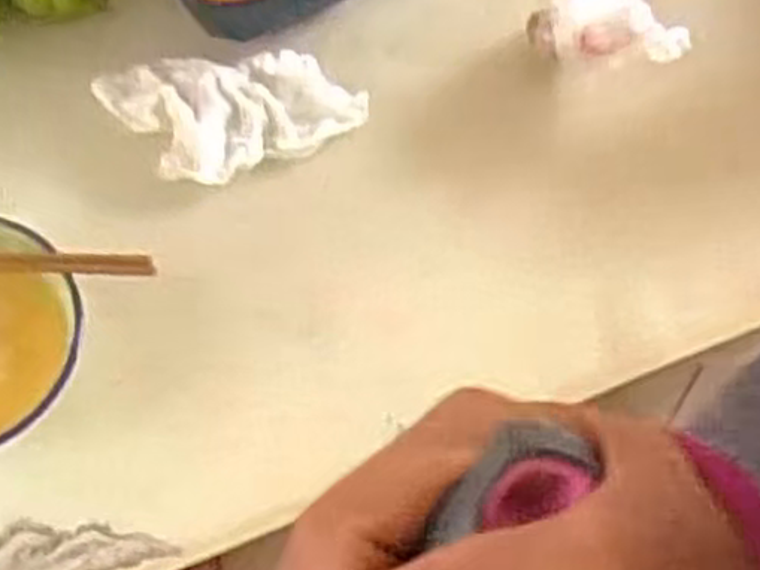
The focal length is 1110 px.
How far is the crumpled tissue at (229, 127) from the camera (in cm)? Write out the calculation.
Edges: (116, 120), (369, 98)
Physical size ≈ 19.0 cm
Apparent size = √((369 - 116)² + (120 - 98)²) = 254 px
Depth = focal length · physical size / apparent size = 1110 · 19.0 / 254 = 83.0 cm
